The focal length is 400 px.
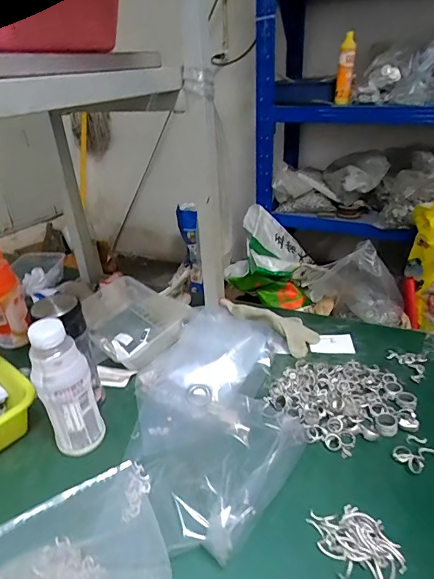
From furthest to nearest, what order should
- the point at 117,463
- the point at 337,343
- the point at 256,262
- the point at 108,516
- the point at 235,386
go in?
the point at 256,262 > the point at 337,343 > the point at 235,386 > the point at 117,463 > the point at 108,516

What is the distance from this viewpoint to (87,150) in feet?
8.37

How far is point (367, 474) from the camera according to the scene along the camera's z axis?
0.49 m

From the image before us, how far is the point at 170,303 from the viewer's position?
2.644ft

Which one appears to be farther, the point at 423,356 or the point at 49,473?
the point at 423,356

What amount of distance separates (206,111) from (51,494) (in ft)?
1.90

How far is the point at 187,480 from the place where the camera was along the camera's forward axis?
463mm

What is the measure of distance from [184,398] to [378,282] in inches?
45.62

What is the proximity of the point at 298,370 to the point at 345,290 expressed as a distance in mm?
1079

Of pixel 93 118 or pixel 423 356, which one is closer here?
pixel 423 356

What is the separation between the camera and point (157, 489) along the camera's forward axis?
0.48 metres

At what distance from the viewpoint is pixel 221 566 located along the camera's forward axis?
1.332 ft

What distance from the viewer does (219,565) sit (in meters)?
0.41

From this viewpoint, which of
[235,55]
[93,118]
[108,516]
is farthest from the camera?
[93,118]

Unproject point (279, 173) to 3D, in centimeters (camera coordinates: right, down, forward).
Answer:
(28.4, -53.2, 183.7)

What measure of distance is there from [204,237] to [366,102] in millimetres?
1279

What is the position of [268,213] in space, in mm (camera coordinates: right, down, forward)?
(242, -353, 1873)

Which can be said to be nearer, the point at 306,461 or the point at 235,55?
the point at 306,461

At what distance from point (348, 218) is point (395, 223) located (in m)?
0.19

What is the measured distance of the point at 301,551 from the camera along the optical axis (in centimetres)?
42.4

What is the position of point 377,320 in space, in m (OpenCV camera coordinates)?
(0.629, 0.122, 1.572)

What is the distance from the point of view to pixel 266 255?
1.68 m

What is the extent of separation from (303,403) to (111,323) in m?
0.41
